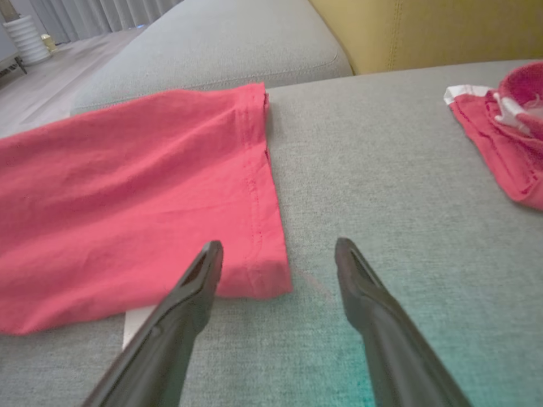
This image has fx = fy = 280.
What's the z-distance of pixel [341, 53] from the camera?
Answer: 541 mm.
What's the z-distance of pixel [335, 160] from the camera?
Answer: 195 mm.
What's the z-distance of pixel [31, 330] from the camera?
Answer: 129 mm.
